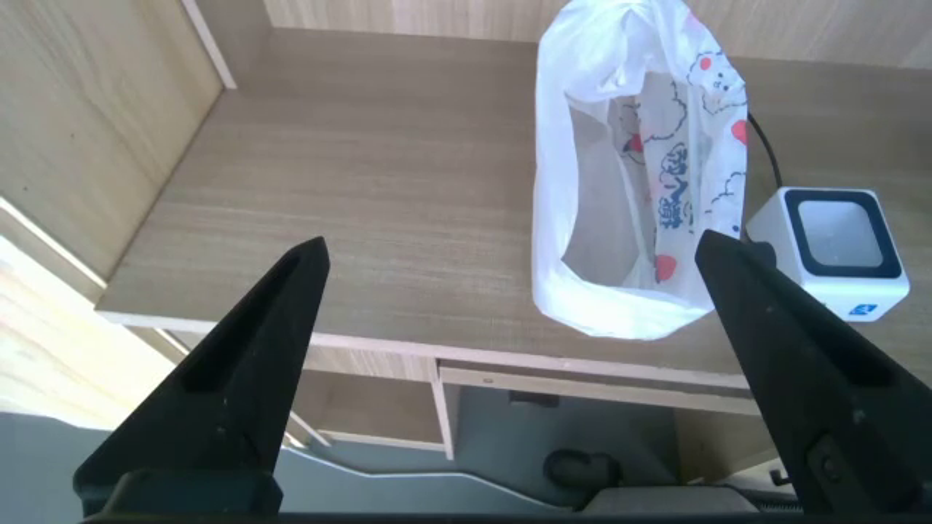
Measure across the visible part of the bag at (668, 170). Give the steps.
Physical size ≈ 17.9 cm
Endpoints: (536, 167), (746, 172)
Apparent size = √((746 − 536)² + (172 − 167)²) = 210 px
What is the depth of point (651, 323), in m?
0.37
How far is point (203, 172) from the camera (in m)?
0.54
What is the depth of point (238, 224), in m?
0.50
